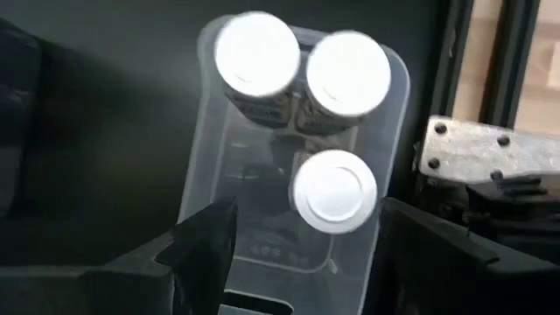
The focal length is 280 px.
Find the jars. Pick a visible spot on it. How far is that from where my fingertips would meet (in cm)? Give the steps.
Where the fingertips would meet: at (311, 207), depth ≈ 10.9 cm
Jars: at (335, 190), depth ≈ 14.7 cm
Ahead = object depth - fingertip depth = 14.7 - 10.9 = 3.8 cm
Right of the fingertips ≈ 1.6 cm
Down from the fingertips ≈ -0.2 cm
Straight-line distance = √(ahead² + right² + down²) = √(3.8² + 1.6² + (-0.2)²) = 4.1 cm
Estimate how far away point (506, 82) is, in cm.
24.5
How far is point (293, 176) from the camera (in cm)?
26.3
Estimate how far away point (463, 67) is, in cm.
25.1
